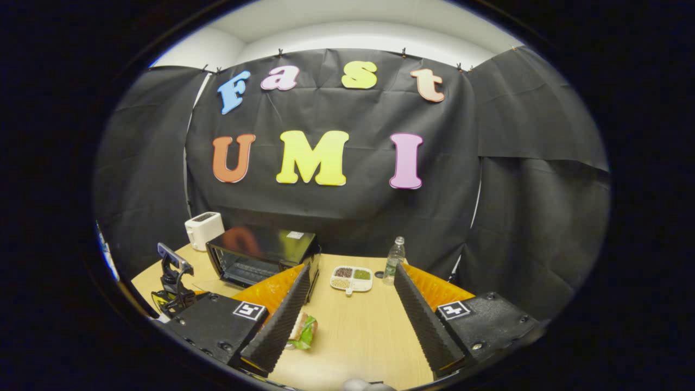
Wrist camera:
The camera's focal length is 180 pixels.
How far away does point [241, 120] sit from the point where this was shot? 740 mm
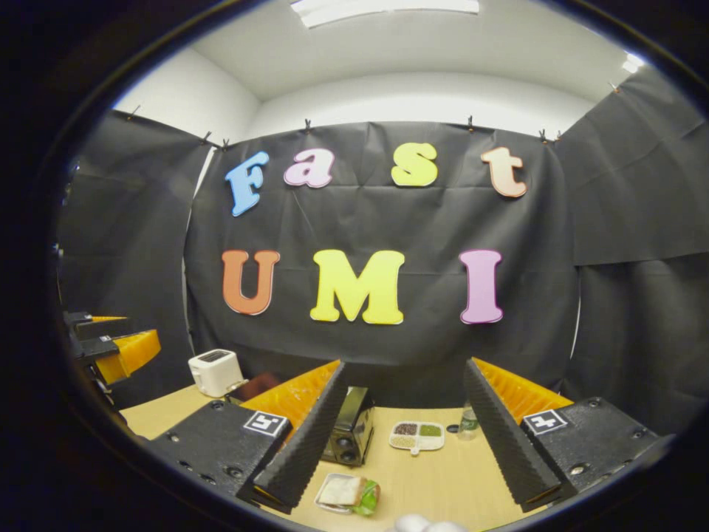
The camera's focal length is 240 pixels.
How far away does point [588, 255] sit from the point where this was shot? 542 mm
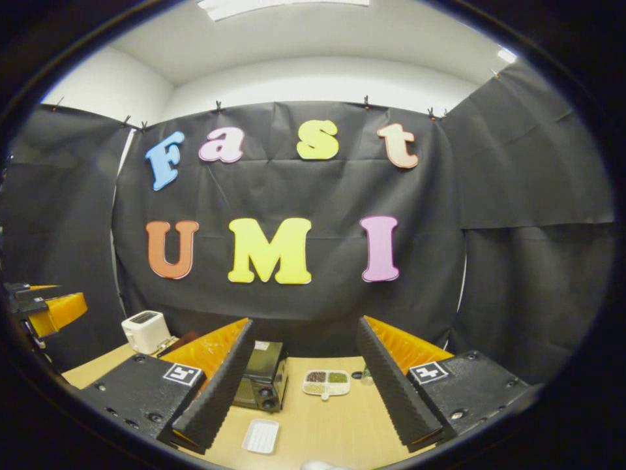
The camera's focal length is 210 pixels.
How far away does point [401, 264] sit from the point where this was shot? 814 mm
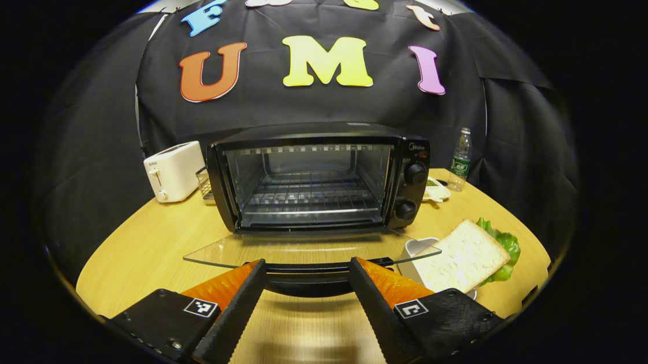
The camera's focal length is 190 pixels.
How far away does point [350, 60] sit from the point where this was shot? 572 mm
